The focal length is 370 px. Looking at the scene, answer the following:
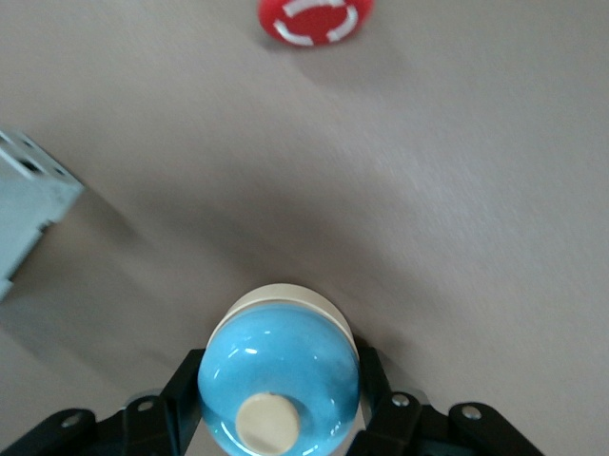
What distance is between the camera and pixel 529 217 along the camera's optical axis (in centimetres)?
14.0

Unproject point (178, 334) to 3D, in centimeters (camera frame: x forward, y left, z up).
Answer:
(15.7, 5.5, -4.5)

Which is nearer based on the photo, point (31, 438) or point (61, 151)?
point (31, 438)

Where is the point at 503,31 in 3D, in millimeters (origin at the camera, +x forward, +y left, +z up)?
(134, -73, 73)

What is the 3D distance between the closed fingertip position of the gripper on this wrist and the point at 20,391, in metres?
0.121

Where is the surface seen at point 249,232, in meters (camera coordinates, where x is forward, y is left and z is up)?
(0.151, 0.023, -0.001)

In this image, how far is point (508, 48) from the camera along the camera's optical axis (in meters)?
0.135

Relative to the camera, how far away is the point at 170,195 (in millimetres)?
152

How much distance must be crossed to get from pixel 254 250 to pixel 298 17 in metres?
0.086

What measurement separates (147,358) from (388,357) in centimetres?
10.4

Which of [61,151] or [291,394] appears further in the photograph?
[61,151]

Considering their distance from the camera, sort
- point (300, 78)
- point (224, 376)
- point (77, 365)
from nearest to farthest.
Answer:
point (224, 376) → point (300, 78) → point (77, 365)

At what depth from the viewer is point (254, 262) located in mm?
152

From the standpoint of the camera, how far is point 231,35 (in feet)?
0.470

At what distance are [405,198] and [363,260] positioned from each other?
0.030m

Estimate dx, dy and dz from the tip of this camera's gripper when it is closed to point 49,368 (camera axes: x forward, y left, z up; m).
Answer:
(0.000, 0.105, -0.003)

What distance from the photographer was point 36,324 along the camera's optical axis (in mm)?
163

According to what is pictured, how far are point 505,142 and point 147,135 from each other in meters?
0.141

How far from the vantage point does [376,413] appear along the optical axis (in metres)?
0.105

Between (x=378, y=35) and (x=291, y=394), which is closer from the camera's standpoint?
(x=291, y=394)

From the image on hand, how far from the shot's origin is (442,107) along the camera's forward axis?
0.456ft

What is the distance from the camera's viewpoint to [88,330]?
0.161m

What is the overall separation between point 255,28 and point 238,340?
0.386ft

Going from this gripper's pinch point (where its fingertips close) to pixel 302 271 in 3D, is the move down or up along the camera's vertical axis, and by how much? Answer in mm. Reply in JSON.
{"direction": "up", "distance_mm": 43}

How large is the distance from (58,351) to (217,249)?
8.8cm

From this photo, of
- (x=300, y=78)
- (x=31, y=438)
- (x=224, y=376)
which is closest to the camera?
(x=31, y=438)

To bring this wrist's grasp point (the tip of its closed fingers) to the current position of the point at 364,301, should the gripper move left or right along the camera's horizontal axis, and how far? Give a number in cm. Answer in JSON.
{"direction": "right", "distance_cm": 3.4}
